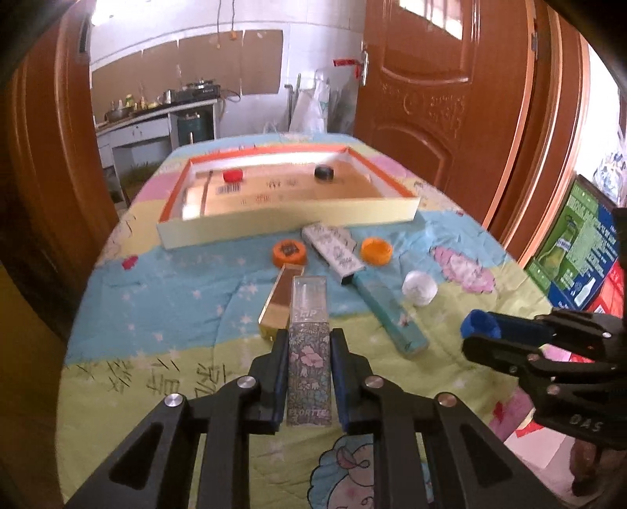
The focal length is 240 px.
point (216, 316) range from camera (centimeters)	16.9
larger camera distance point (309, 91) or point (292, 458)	point (309, 91)
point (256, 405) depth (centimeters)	7.2
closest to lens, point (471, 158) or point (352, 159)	point (352, 159)
